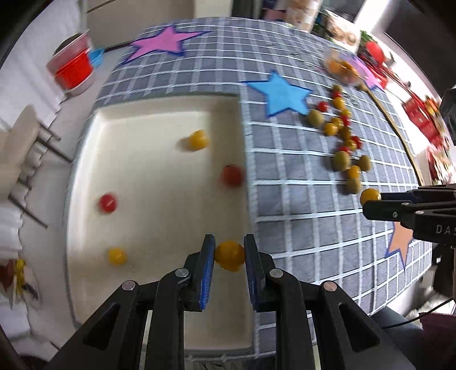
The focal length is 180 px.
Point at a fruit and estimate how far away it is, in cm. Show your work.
Position in the image: (230, 256)
Opposite edges: (217, 245), (242, 264)
Size in pixels = √((242 − 217)² + (264 − 245)²) = 31 px
Real size ≈ 2.0 cm
Distance = focal length × real size ÷ size in pixels = 180 × 2.0 ÷ 31 = 11.6 cm
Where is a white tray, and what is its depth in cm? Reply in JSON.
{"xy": [173, 198], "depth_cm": 17.9}
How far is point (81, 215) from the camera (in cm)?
15.8
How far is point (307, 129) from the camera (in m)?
0.226
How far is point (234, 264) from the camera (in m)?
0.106
